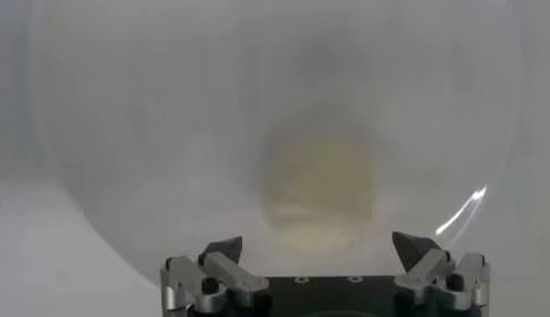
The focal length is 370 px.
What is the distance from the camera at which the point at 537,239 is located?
308 millimetres

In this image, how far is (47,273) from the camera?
0.240 meters

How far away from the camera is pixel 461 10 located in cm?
25.9

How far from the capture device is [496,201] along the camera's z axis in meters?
0.294

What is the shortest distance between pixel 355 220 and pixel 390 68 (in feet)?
0.371

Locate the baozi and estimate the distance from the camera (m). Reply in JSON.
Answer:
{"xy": [318, 177], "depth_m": 0.261}

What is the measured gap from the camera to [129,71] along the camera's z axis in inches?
9.07

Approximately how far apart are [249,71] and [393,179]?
0.131 m

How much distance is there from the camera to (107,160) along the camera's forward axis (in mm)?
234

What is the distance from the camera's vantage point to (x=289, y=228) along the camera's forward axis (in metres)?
0.261

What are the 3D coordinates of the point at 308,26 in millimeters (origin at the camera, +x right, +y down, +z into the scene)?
(23, -88, 247)

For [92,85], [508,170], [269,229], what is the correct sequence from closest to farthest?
[92,85] < [269,229] < [508,170]

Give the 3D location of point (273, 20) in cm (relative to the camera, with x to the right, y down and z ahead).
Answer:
(-0.1, -9.0, 24.3)

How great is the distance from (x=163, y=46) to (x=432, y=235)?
0.237 meters

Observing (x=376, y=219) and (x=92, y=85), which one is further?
(x=376, y=219)

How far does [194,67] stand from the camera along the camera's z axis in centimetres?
23.8

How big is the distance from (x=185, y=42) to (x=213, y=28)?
2.0 centimetres

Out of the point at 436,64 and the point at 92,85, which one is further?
the point at 436,64
